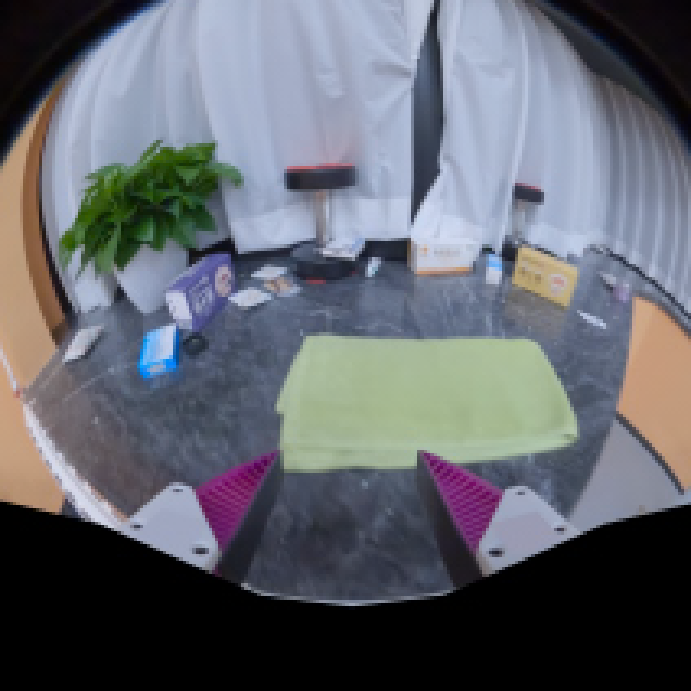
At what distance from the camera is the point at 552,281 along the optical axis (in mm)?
556

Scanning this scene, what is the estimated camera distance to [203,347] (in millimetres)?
462

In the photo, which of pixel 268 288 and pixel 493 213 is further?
pixel 493 213

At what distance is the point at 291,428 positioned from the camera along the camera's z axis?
31.2cm

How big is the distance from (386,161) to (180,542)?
28.42 inches

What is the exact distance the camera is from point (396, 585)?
0.18m

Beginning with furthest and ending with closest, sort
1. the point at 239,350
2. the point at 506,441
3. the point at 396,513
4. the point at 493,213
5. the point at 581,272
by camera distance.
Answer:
the point at 581,272 → the point at 493,213 → the point at 239,350 → the point at 506,441 → the point at 396,513

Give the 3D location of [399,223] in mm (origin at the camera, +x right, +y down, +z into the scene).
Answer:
(132, -304, 656)

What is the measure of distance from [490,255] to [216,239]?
784 millimetres

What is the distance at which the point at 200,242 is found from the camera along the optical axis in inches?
29.44

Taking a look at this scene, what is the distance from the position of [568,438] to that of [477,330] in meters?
0.27

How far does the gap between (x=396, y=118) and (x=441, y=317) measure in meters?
0.47

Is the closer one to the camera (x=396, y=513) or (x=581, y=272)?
(x=396, y=513)

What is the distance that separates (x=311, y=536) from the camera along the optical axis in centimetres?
22.6

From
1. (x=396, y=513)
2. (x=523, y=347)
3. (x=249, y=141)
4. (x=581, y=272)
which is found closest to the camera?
(x=396, y=513)

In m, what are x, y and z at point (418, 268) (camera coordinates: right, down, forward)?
(0.179, -0.189, 0.669)

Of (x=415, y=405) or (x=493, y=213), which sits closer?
(x=415, y=405)

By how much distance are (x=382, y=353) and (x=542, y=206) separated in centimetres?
92.2

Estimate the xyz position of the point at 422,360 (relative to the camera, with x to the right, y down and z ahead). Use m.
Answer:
(0.107, 0.020, 0.390)

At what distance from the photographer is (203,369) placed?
42.0 cm

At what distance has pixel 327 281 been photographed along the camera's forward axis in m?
0.65

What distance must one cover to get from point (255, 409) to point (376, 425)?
0.16 meters

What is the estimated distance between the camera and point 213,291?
1.764 feet
